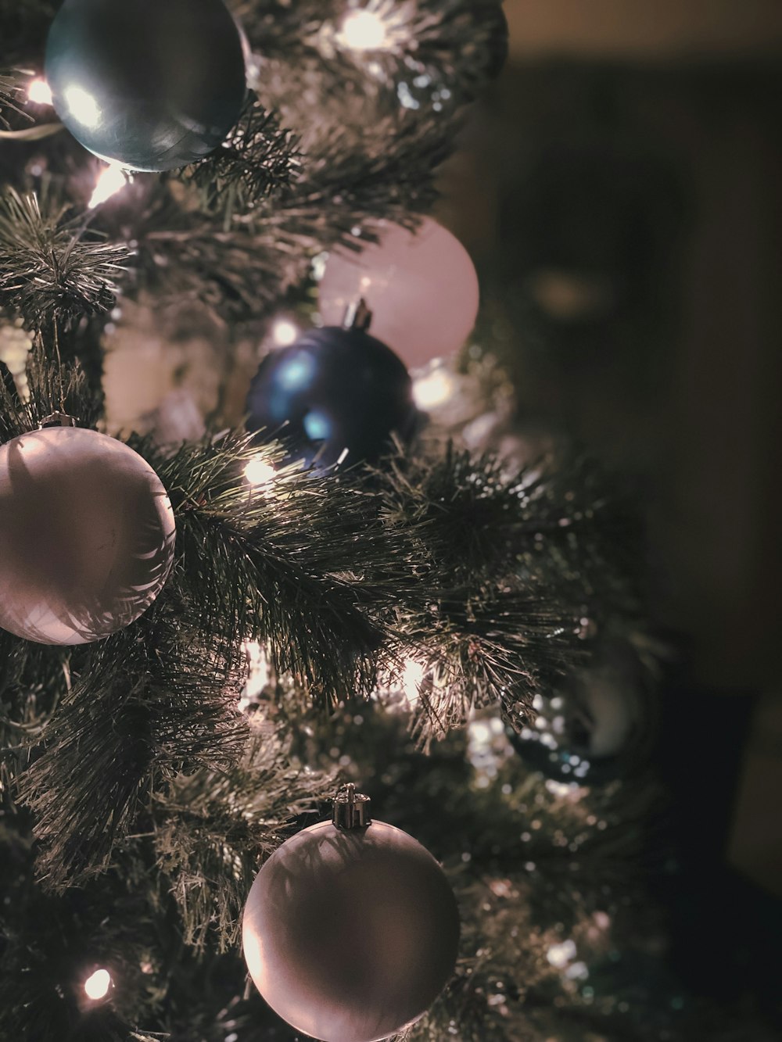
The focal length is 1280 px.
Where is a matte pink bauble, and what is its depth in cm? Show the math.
Position in the image: (408, 291)
Endpoints: (327, 268), (477, 309)
Size in pixels = √((477 − 327)² + (309 − 268)²) = 156 px
Real size ≈ 6.3 cm
Depth = focal length × real size ÷ size in pixels = 1280 × 6.3 ÷ 156 = 51.7 cm
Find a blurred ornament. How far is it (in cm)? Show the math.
Position in the image: (333, 396)
Endpoints: (247, 400), (410, 392)
Size in pixels = √((410 − 247)² + (400 − 392)²) = 163 px
Real size ≈ 5.8 cm
Depth = focal length × real size ÷ size in pixels = 1280 × 5.8 ÷ 163 = 45.5 cm
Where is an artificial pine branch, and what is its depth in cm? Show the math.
Position in the image: (130, 742)
Endpoints: (37, 863), (196, 644)
Size in pixels = √((196 − 37)² + (863 − 644)²) = 271 px
Real size ≈ 7.7 cm
Depth = focal length × real size ÷ size in pixels = 1280 × 7.7 ÷ 271 = 36.4 cm
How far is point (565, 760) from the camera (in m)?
0.517
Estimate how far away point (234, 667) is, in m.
0.383
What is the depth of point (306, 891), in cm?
37.1
